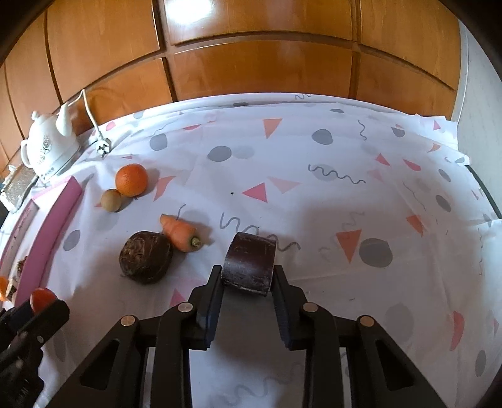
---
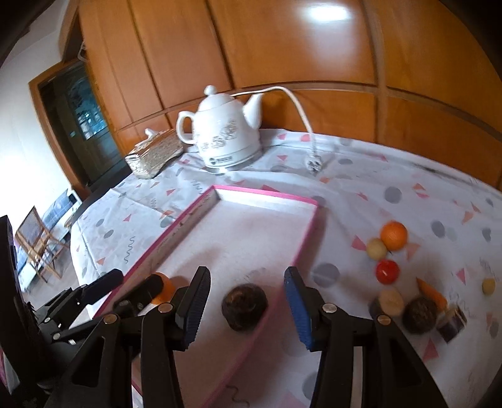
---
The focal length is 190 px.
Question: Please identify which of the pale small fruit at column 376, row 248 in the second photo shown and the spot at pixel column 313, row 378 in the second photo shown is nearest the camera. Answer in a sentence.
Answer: The spot at pixel column 313, row 378 in the second photo shown is closer.

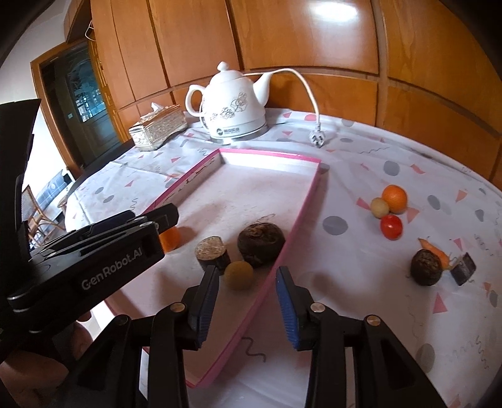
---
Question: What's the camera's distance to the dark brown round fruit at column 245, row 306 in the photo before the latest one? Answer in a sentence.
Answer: It's roughly 0.168 m from the lens.

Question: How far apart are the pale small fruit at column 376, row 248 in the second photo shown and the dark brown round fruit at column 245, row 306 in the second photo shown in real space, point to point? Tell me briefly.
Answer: ~0.158 m

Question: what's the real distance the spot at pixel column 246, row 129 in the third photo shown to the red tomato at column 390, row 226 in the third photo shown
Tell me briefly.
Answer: About 0.356 m apart.

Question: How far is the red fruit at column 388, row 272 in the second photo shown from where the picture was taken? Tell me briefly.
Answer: 0.158 m from the camera.

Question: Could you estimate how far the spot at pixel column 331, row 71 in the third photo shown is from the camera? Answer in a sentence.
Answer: It's 0.325 m away.

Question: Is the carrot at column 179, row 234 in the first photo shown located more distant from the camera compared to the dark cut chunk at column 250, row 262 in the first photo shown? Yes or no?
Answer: Yes.

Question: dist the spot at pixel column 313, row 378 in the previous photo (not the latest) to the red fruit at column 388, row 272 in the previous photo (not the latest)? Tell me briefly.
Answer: About 0.130 m apart.

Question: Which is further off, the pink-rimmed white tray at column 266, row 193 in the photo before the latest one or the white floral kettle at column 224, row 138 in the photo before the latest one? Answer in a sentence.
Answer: My answer is the white floral kettle.

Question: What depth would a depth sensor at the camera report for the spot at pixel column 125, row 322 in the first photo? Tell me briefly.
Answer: 0.061 m or so.

